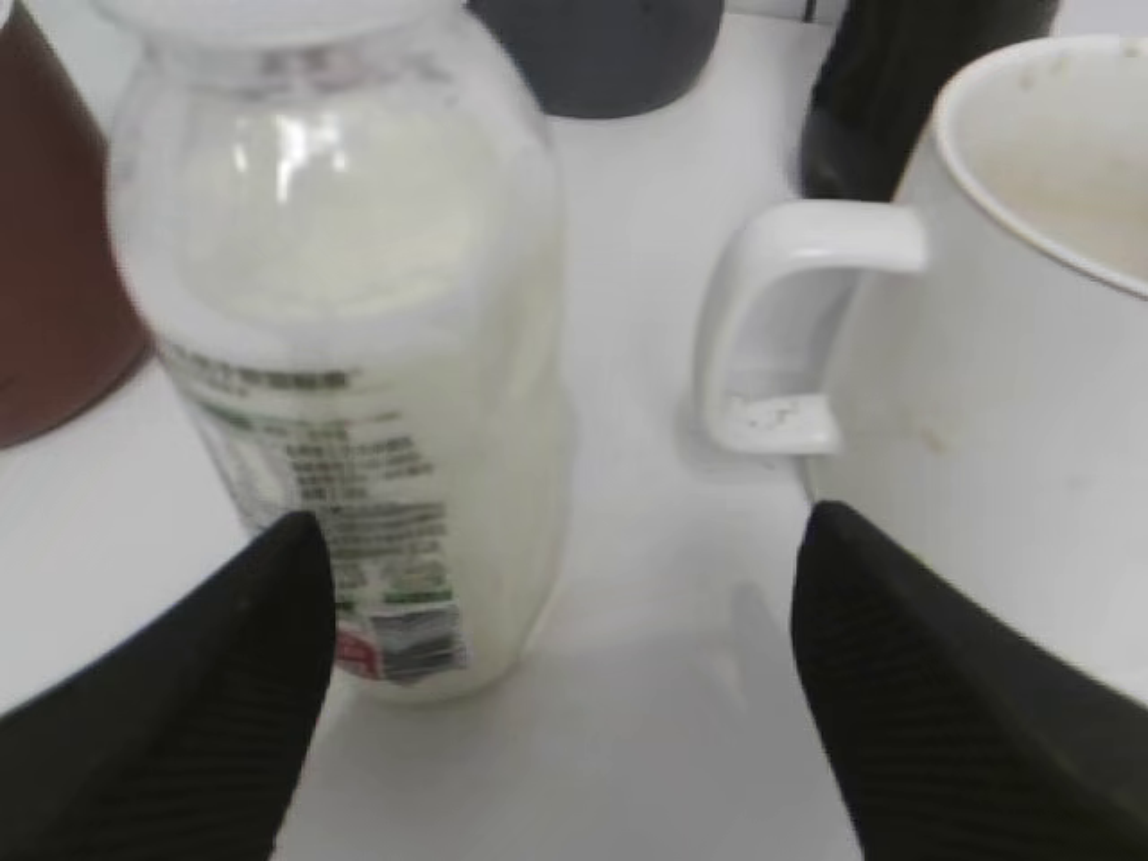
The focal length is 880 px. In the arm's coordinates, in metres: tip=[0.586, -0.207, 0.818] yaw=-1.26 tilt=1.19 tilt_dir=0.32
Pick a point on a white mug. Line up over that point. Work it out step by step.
White mug: pixel (978, 420)
Spot straight below the gripper: (569, 741)
Offset right in the picture ≈ 0.065 m
Offset up in the picture ≈ 0.028 m
Picture right, in the arm's axes = (cos(yaw), sin(yaw)) = (cos(-1.26), sin(-1.26)) = (0.306, -0.952)
Picture up, in the arm's axes = (-sin(yaw), cos(yaw)) = (0.952, 0.306)
Move = offset right × picture right + offset up × picture up = 0.065 × (0.306, -0.952) + 0.028 × (0.952, 0.306) = (0.047, -0.053) m
Goal = tip + move = (0.586, -0.207) + (0.047, -0.053) = (0.633, -0.260) m
Distance to move = √(0.047² + (-0.053)²) = 0.071 m
Lined up before moving (within 0.02 m)? 0.071 ≥ 0.02, so no
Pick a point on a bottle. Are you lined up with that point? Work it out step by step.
Bottle: pixel (899, 49)
Spot straight below the gripper: (569, 741)
Offset right in the picture ≈ 0.084 m
Offset up in the picture ≈ 0.146 m
Picture right, in the arm's axes = (cos(yaw), sin(yaw)) = (cos(-1.26), sin(-1.26)) = (0.306, -0.952)
Picture up, in the arm's axes = (-sin(yaw), cos(yaw)) = (0.952, 0.306)
Move = offset right × picture right + offset up × picture up = 0.084 × (0.306, -0.952) + 0.146 × (0.952, 0.306) = (0.165, -0.035) m
Goal = tip + move = (0.586, -0.207) + (0.165, -0.035) = (0.751, -0.242) m
Distance to move = √(0.165² + (-0.035)²) = 0.169 m
Lined up (within 0.02 m)? 0.169 ≥ 0.02, so no
